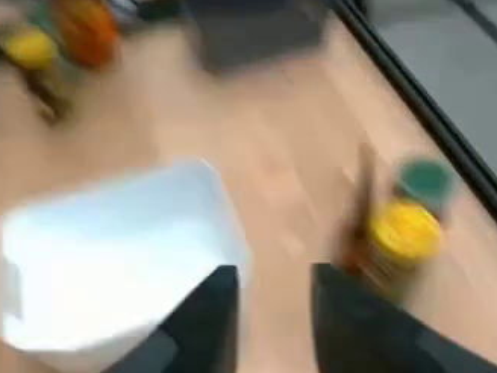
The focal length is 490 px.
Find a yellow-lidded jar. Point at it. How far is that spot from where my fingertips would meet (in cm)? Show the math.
Where the fingertips would meet: pixel (272, 285), depth ~ 10.9 cm
Yellow-lidded jar: pixel (405, 226), depth ~ 35.4 cm
Ahead = object depth - fingertip depth = 35.4 - 10.9 = 24.5 cm
Right of the fingertips ~ 12.0 cm
Down from the fingertips ~ 0.0 cm
Total distance = sqrt(ahead**2 + right**2 + down**2) = sqrt(24.5**2 + 12.0**2 + 0.0**2) = 27.3 cm
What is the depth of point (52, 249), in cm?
47.6
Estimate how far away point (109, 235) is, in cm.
49.0
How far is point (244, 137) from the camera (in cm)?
57.3
